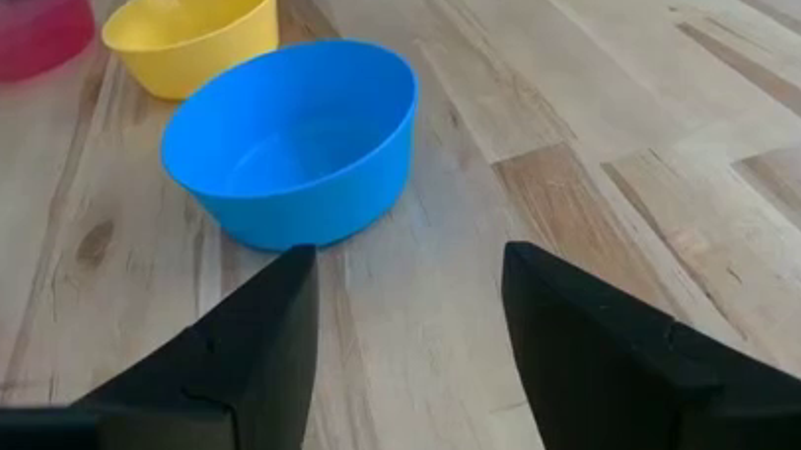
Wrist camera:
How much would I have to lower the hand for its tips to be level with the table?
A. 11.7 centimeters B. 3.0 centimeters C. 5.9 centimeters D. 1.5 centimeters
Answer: A. 11.7 centimeters
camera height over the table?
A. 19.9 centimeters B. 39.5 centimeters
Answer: A. 19.9 centimeters
